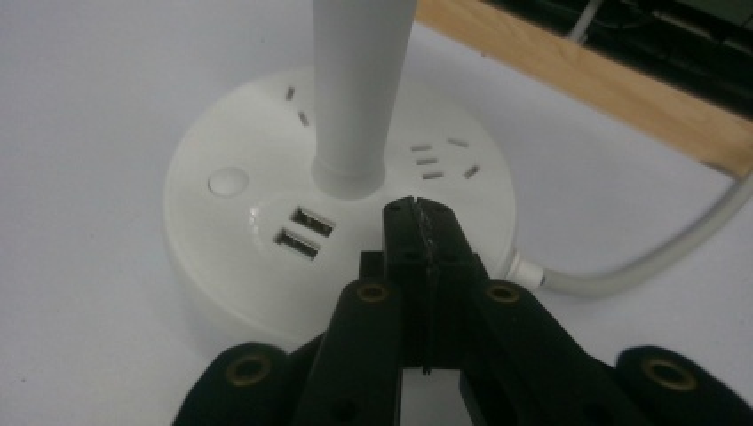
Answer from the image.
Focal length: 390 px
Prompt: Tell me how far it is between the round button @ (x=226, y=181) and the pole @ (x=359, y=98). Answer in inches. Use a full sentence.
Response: The segment joining the round button @ (x=226, y=181) and the pole @ (x=359, y=98) has a length of 2.5 inches.

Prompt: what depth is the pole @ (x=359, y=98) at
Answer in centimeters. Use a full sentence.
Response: The depth of the pole @ (x=359, y=98) is 7.7 centimeters.

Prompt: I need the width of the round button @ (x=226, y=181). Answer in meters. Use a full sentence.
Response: To grasp the round button @ (x=226, y=181), the gripper must open about 0.012 meters.

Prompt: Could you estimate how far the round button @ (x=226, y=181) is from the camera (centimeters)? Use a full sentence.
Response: The round button @ (x=226, y=181) has a depth from the camera of 12.0 centimeters.

